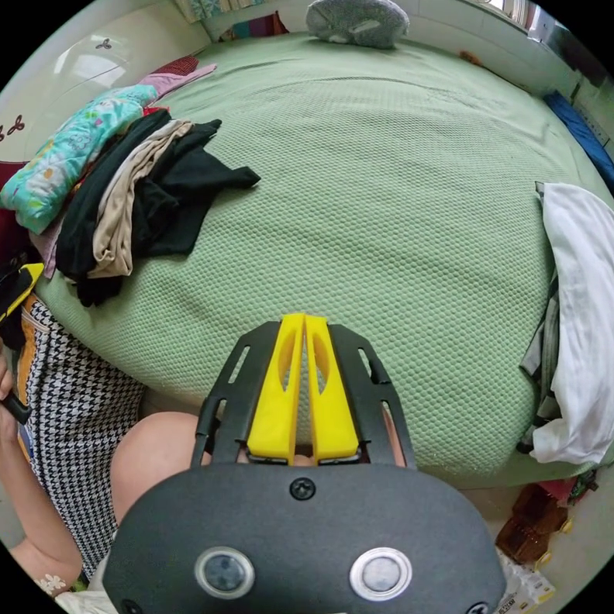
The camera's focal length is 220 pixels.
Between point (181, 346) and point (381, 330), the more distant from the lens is point (181, 346).
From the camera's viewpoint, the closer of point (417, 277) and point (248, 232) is point (417, 277).
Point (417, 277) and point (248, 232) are 0.227 meters apart.
